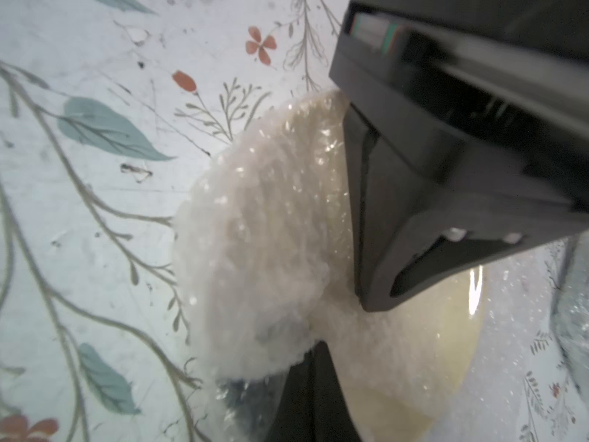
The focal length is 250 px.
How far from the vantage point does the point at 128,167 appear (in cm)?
8.9

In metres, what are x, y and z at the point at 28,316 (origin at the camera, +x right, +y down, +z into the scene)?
(-0.078, 0.026, 0.079)

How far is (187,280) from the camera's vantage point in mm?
92

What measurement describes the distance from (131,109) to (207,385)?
0.319ft

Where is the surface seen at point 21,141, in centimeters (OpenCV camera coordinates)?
(-8.1, -2.2, 7.9)

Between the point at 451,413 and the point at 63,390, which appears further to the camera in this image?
the point at 451,413

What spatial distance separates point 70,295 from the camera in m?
0.083

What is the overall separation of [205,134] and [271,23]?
0.188ft

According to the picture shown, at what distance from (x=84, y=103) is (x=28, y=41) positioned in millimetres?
20

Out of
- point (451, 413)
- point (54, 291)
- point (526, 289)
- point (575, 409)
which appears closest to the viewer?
point (54, 291)

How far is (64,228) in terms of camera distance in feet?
0.270

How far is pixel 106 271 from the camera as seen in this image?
0.086 metres

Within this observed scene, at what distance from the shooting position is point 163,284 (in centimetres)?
9.2

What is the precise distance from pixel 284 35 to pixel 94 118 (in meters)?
0.082

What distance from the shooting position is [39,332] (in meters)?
0.080

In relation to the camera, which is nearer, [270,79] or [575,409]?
[270,79]

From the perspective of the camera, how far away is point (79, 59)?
84 millimetres
